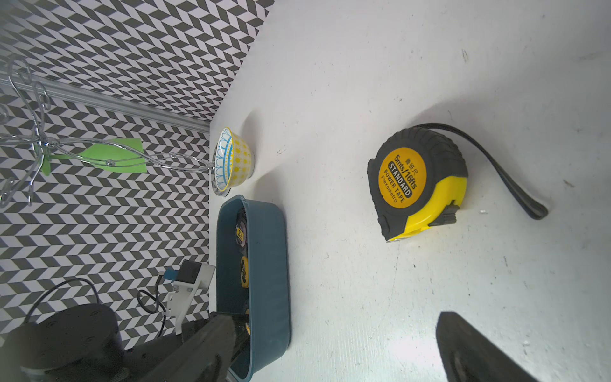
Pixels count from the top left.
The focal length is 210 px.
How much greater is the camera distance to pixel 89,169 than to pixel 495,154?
Just about 424mm.

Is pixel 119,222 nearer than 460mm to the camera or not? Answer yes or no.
No.

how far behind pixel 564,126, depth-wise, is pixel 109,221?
It's 463mm farther away.

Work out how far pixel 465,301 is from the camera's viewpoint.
147mm from the camera.

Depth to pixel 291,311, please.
I'd say 301mm.

